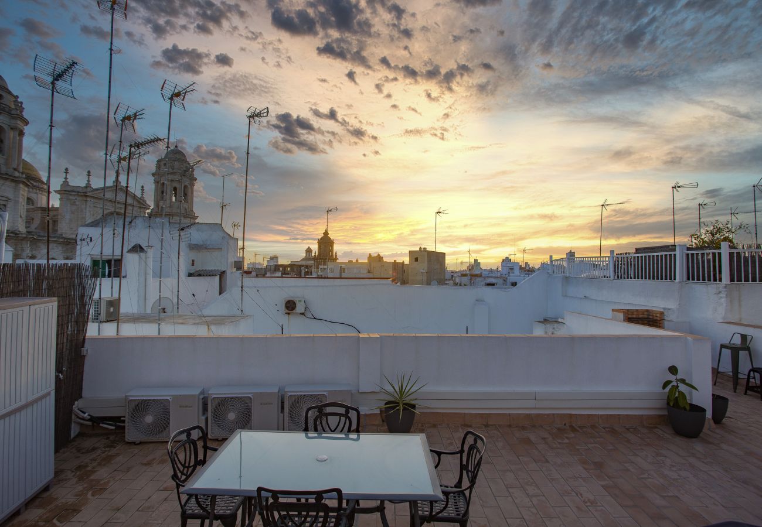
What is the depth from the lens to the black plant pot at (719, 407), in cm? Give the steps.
Opposite edges: (719, 394), (718, 424)
Physical size across the view ≈ 37.7 cm
Size in pixels = √((719 − 718)² + (424 − 394)²) = 30 px
Focal length ≈ 370 px
Depth = focal length × physical size / size in pixels = 370 × 37.7 / 30 = 465.0 cm
